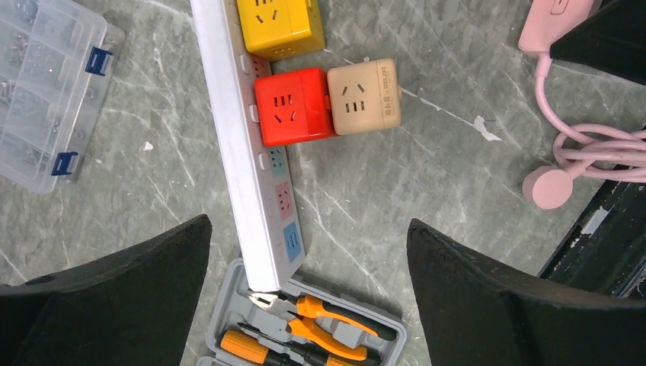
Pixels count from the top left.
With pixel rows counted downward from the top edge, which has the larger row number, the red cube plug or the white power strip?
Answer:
The white power strip
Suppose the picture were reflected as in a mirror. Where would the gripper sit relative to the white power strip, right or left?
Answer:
Left
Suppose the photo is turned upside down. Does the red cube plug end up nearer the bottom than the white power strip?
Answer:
Yes
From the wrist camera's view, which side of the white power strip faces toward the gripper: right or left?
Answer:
Right
